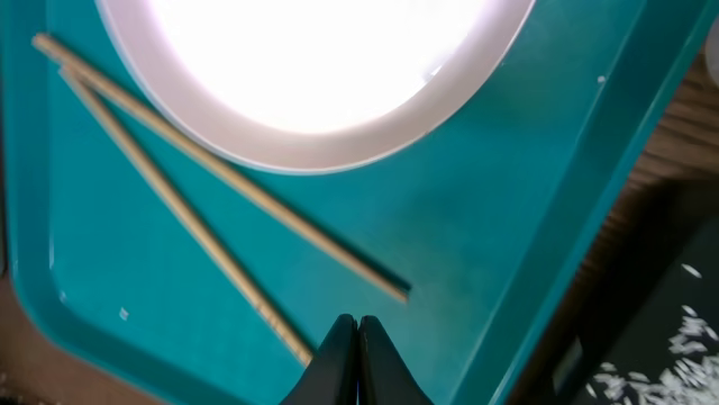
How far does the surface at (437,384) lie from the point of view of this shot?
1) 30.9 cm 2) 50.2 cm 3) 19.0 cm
3
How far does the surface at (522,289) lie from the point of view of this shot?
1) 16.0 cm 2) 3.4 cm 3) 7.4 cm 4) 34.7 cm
1
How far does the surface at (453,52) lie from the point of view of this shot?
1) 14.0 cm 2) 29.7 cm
1
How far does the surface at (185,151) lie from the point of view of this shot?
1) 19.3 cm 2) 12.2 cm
1
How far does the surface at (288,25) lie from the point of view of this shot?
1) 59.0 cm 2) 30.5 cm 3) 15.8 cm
3
